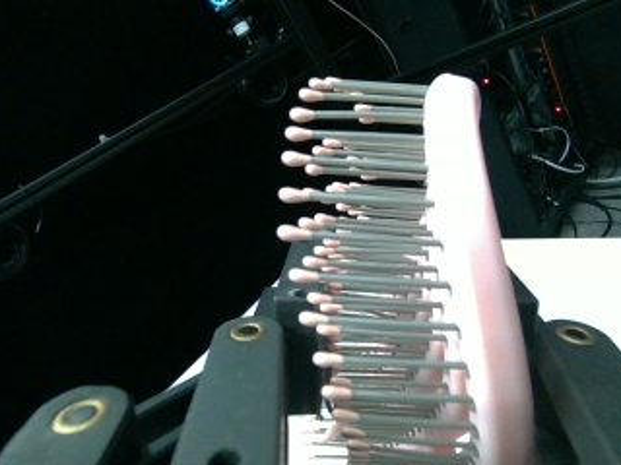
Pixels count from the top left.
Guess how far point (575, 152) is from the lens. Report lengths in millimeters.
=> Roughly 1411 mm.
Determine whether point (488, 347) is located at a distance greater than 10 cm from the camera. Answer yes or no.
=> No.
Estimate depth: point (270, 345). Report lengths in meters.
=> Its depth is about 0.07 m.
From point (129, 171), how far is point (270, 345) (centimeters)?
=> About 108 cm.
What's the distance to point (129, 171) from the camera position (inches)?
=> It's about 41 in away.
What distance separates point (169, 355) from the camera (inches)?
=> Estimated at 44 in.
